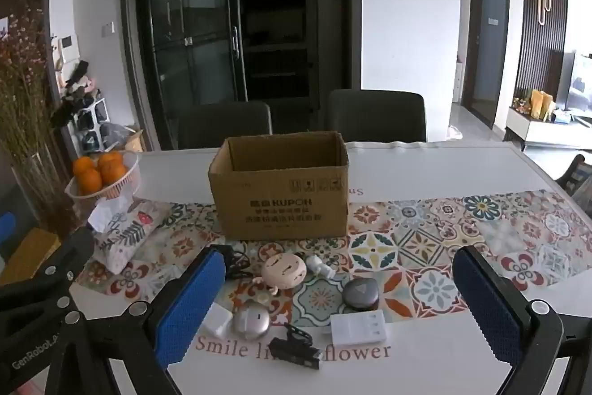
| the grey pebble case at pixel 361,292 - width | 0.05 m |
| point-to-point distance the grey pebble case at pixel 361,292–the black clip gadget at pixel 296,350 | 0.13 m |
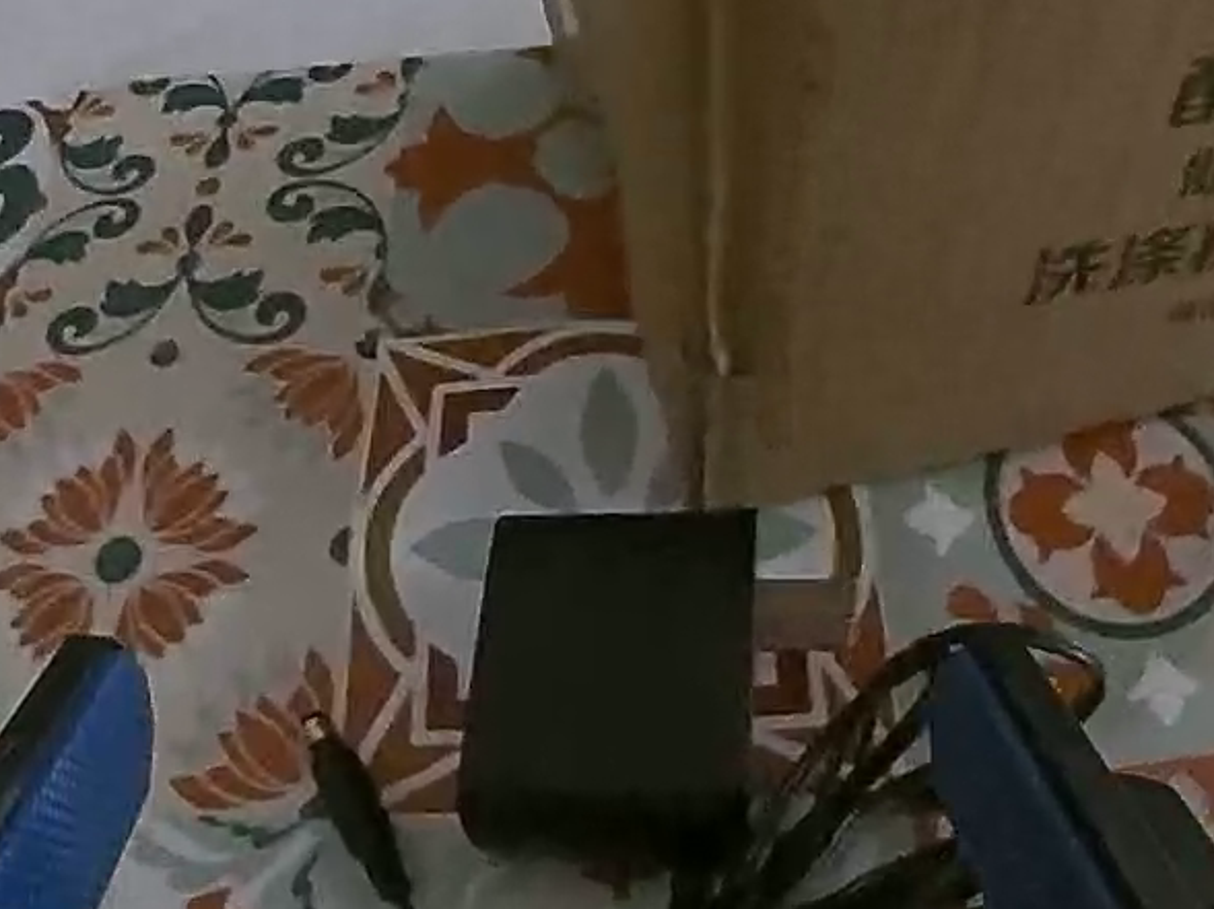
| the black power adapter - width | 0.04 m |
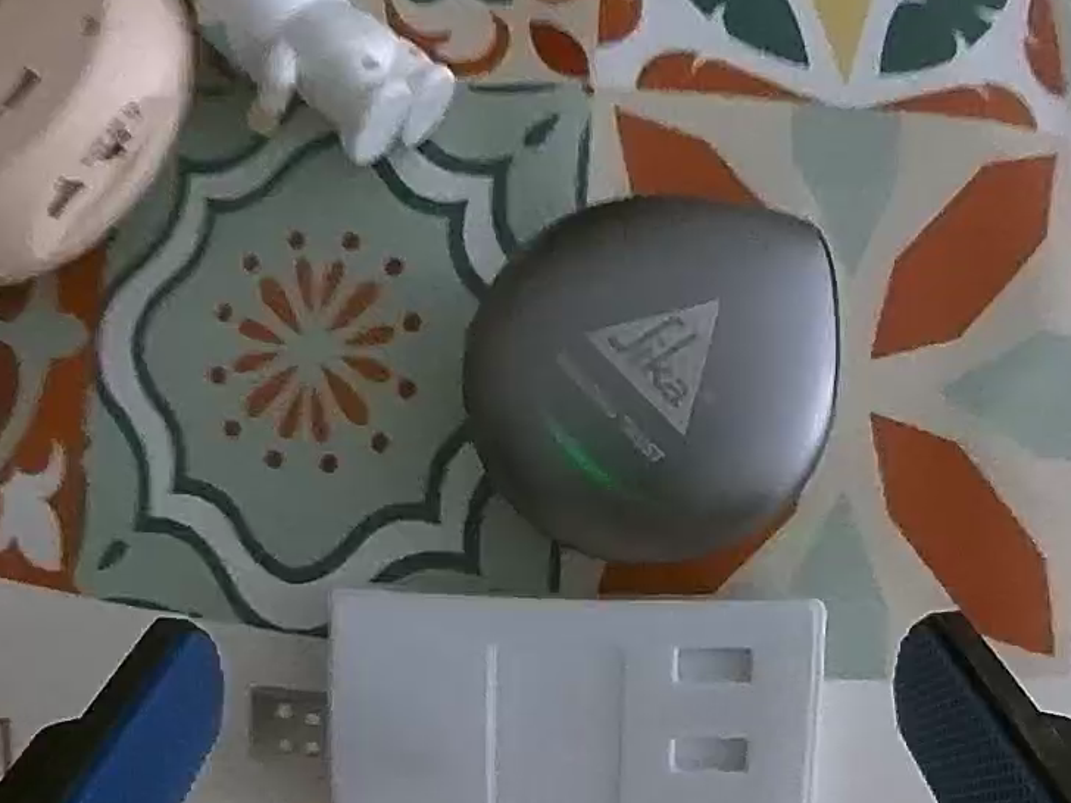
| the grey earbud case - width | 0.05 m |
